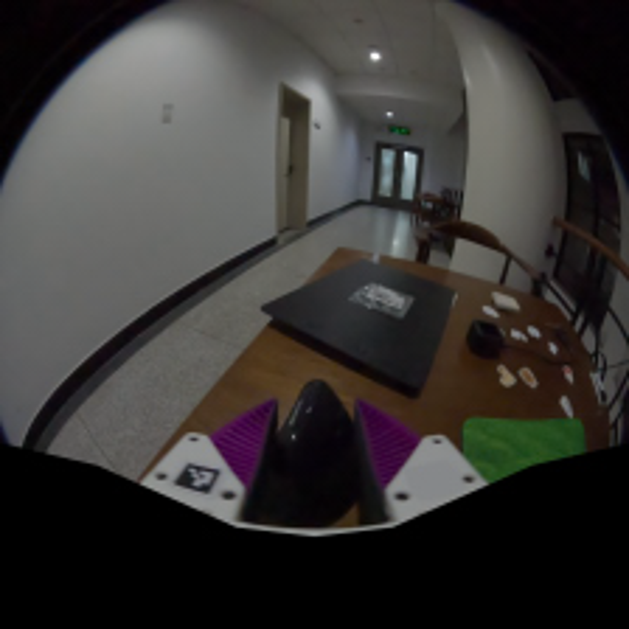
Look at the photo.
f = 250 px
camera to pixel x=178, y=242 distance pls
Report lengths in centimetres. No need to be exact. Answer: 155 cm
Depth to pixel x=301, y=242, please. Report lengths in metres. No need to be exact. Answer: 3.12 m
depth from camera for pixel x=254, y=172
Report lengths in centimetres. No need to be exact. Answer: 208 cm
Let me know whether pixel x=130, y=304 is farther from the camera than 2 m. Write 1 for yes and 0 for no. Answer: 0
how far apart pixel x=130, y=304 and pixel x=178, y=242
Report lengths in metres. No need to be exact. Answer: 0.58 m
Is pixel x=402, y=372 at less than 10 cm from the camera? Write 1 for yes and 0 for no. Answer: 0
